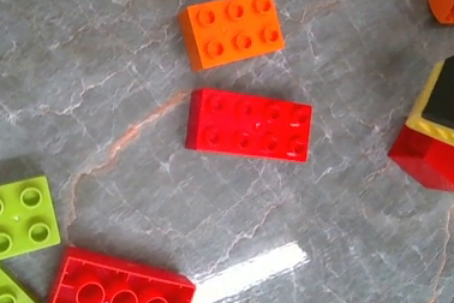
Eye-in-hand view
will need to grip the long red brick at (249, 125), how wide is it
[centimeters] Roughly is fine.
3 centimeters
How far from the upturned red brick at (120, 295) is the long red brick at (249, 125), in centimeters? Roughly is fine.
10 centimeters
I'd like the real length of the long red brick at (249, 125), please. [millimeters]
67 millimeters
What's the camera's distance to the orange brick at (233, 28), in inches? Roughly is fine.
10 inches
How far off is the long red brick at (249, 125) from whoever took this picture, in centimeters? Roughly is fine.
25 centimeters
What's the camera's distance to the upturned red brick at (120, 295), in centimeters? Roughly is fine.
22 centimeters
